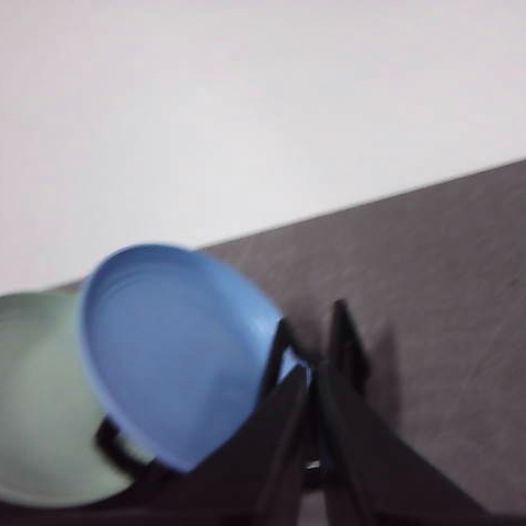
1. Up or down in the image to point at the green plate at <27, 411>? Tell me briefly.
Down, in the image.
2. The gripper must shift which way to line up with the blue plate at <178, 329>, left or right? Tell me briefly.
Should be left.
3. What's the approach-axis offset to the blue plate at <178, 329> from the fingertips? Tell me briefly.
24 cm forward.
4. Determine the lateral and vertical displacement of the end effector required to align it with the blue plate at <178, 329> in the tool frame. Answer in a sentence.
You'd move 10 cm left and 12 cm down.
